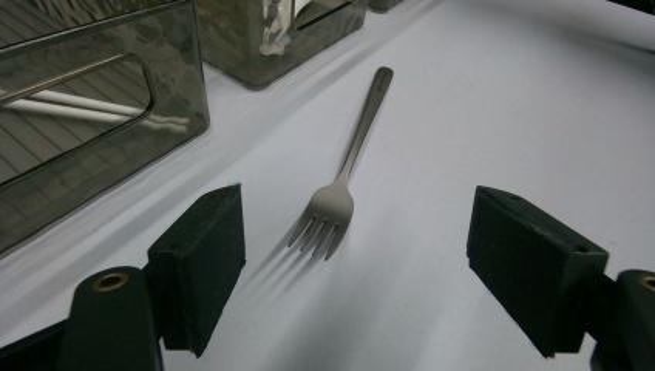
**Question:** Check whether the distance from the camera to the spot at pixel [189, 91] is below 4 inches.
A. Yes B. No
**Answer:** B.

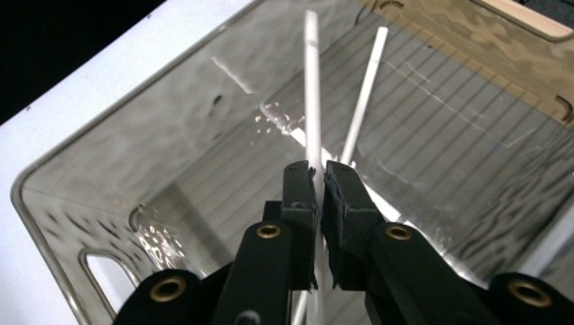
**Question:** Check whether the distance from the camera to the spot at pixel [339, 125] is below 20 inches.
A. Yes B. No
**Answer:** A.

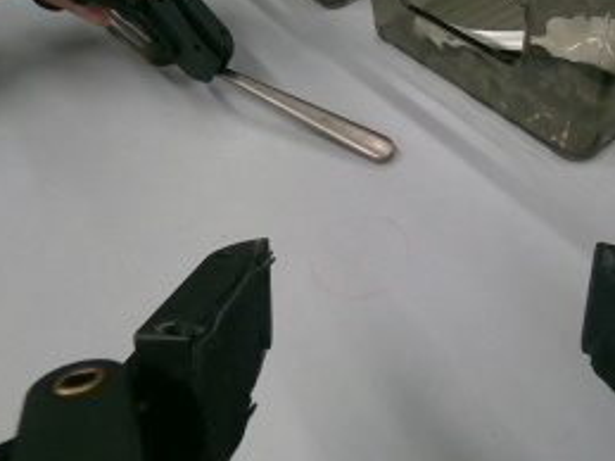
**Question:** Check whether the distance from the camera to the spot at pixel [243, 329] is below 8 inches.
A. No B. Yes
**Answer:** B.

